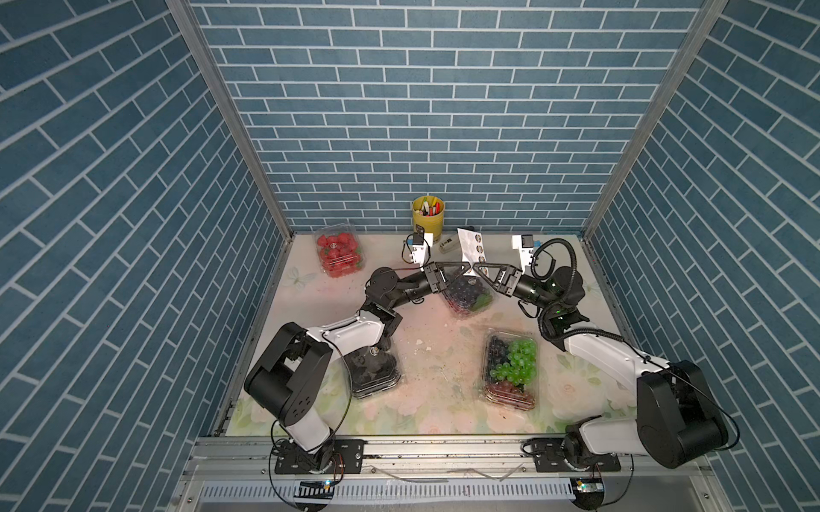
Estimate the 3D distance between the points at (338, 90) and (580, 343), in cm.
86.4
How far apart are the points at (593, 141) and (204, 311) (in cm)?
121.4
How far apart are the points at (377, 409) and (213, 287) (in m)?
0.54
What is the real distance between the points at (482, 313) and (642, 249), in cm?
52.9
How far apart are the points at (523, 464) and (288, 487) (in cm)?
54.5
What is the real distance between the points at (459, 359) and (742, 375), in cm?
62.4
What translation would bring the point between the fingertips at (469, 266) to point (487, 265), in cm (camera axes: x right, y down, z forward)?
4.1, -0.2, -0.6
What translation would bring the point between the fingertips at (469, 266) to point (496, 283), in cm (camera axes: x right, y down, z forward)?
5.6, 3.9, -2.6
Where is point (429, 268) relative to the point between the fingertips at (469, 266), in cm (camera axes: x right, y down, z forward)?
-9.2, 0.5, -4.3
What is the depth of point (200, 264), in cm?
78.6
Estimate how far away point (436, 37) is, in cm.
76.6
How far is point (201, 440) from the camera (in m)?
0.78
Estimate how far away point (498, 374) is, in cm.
82.2
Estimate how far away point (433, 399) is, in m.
0.84
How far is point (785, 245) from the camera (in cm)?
58.5
